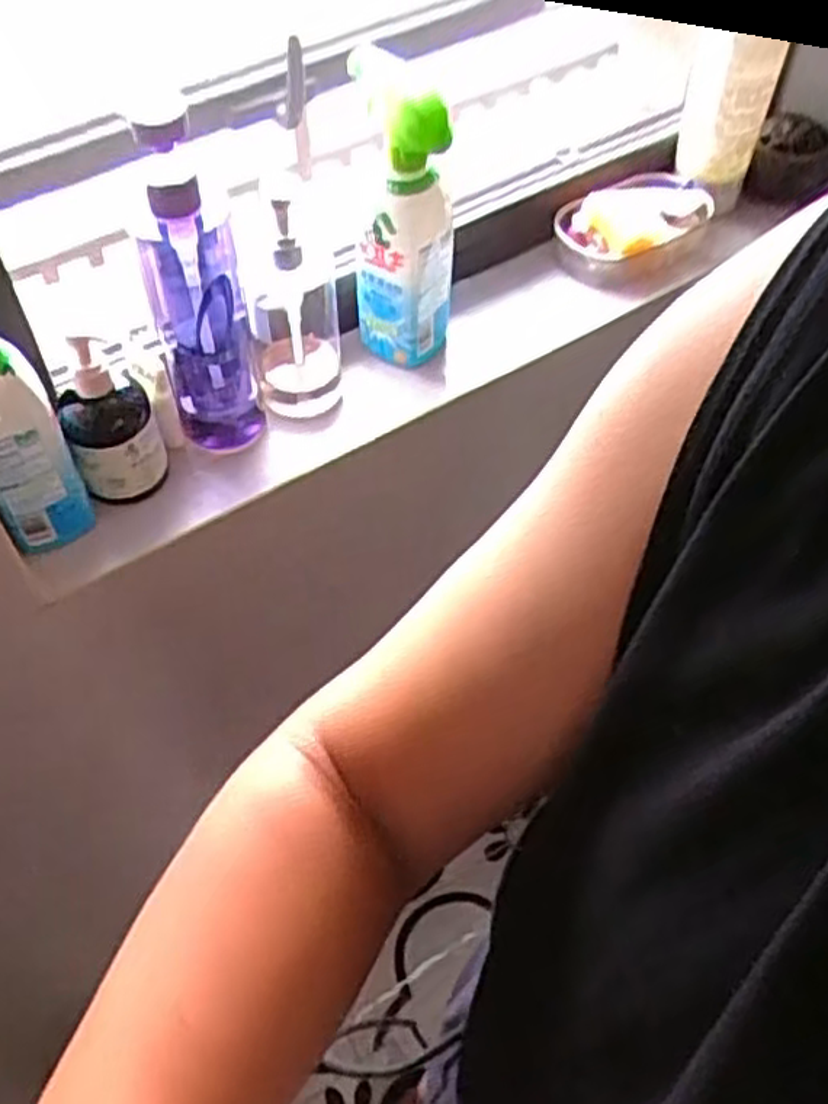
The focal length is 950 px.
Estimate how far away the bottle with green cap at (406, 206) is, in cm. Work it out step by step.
Endpoints: (394, 55), (408, 369)
Physical size ≈ 24.2 cm
Size in pixels = √((408 − 394)² + (369 − 55)²) = 314 px
Distance = focal length × physical size / size in pixels = 950 × 24.2 / 314 = 73.2 cm
